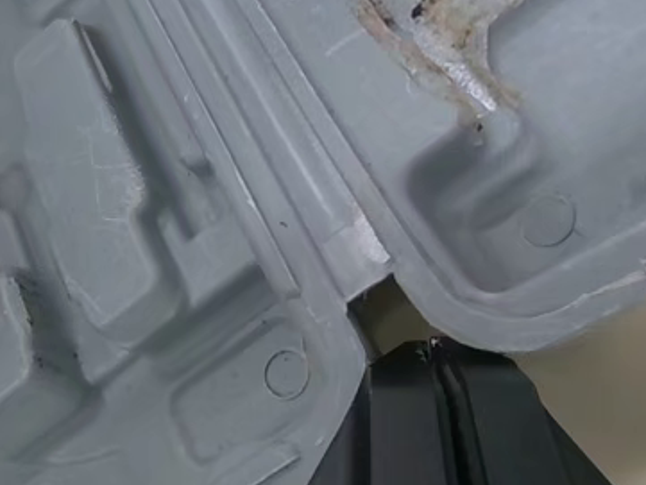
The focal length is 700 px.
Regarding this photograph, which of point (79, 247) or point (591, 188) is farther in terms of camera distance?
point (79, 247)

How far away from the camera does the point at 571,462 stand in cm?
6.7

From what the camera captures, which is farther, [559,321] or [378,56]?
[378,56]

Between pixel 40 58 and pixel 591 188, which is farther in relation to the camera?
pixel 40 58

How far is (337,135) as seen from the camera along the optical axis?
0.339 feet

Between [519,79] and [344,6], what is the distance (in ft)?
0.10

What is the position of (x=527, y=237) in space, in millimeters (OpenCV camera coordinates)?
(29, -1, 98)

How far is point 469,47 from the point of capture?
10.8cm

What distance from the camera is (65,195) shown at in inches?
4.95

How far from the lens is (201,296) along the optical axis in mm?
112

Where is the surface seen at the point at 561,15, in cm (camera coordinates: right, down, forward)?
(3.6, -3.5, 10.8)

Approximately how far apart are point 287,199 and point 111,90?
4.8cm

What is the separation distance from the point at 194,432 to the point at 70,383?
0.03m

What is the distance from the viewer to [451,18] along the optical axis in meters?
0.11

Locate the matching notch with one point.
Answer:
(376,314)

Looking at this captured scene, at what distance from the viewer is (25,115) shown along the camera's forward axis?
13.6 cm

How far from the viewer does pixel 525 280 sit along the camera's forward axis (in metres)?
0.10
